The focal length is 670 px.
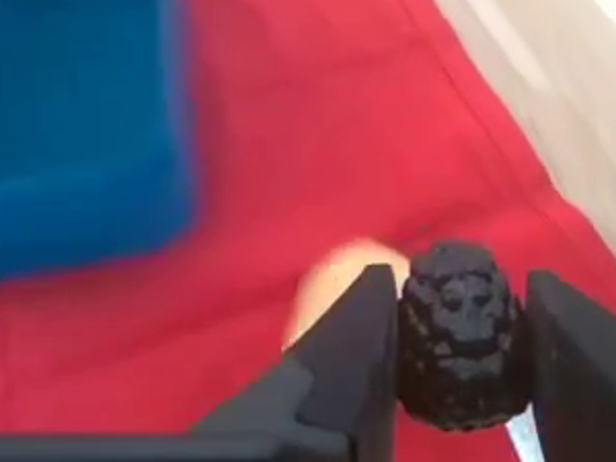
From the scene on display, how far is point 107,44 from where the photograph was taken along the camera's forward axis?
1.131 feet

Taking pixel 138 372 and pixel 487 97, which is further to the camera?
pixel 487 97

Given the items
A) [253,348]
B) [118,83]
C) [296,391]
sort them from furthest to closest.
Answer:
[118,83], [253,348], [296,391]

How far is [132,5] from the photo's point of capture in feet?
1.180

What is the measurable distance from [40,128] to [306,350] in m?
0.276

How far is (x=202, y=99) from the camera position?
1.045 ft

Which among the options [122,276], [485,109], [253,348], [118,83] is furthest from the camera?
[118,83]

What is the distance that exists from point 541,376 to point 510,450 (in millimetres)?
144

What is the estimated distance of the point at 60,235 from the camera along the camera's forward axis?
0.252 meters

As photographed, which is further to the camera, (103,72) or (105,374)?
(103,72)

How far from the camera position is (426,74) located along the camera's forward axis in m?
0.312

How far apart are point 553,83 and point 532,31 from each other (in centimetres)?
3.6

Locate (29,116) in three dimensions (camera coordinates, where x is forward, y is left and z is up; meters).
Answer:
(0.324, 0.127, 0.053)

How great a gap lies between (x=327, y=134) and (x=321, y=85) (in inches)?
1.22

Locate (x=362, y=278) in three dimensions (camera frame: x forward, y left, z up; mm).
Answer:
(103, -9, -7)

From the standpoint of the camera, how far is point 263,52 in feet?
1.084

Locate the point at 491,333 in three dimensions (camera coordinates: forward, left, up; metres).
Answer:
(0.093, -0.026, -0.015)

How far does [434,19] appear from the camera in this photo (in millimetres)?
331

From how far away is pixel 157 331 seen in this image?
0.257 m

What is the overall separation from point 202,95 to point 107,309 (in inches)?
4.38

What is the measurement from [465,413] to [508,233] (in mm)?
178

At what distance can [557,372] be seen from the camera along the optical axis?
80 millimetres

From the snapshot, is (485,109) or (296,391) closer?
(296,391)
